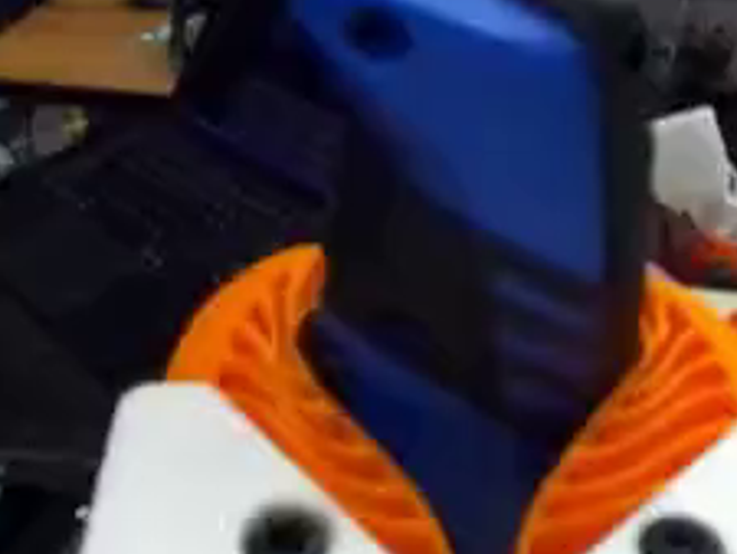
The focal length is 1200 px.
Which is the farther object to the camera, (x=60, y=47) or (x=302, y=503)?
(x=60, y=47)

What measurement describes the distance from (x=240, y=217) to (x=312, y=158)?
8.3 centimetres

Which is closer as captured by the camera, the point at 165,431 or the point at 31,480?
the point at 165,431

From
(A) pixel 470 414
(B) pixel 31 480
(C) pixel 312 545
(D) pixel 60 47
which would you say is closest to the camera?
(C) pixel 312 545

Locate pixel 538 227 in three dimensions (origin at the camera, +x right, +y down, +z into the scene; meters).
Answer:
(0.022, -0.006, 0.155)

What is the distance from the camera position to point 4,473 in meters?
0.445

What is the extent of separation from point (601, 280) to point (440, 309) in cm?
2.2

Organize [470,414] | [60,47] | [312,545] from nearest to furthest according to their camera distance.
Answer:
[312,545]
[470,414]
[60,47]

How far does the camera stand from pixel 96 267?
39.87 inches

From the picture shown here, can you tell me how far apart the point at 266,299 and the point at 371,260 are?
20 mm

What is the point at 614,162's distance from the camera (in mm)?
151

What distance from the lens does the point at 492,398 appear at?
0.166m

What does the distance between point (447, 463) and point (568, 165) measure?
0.157ft

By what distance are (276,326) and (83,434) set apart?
2.126 meters

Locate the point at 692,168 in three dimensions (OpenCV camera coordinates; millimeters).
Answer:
(314, -105, 1139)

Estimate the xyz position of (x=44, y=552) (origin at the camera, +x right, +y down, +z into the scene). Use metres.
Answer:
(-0.107, 0.091, 0.410)

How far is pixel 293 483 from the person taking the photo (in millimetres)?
146

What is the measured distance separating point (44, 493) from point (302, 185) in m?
0.627

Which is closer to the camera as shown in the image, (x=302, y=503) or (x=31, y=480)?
(x=302, y=503)

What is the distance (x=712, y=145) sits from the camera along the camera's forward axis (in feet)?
3.689

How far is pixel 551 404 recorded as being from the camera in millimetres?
165

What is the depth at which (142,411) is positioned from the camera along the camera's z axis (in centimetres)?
15.7

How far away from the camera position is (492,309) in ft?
0.530
